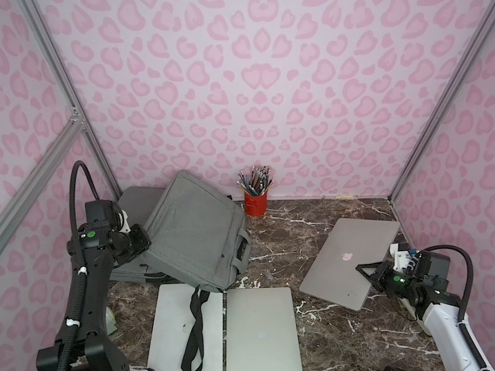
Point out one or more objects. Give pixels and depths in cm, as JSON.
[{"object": "red pencil cup", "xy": [255, 205], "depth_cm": 112.2}, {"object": "bundle of pencils", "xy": [256, 184], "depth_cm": 111.3}]
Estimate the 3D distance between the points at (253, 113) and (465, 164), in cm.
69.3
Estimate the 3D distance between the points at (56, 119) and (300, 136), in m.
0.80
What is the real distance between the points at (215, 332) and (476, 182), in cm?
89.9
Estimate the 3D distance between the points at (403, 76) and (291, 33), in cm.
38.3
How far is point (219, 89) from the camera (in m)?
0.92
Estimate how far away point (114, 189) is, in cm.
119.1
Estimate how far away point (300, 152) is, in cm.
110.1
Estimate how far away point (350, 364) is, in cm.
81.4
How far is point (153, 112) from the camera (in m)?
0.97
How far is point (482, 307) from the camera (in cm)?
82.2
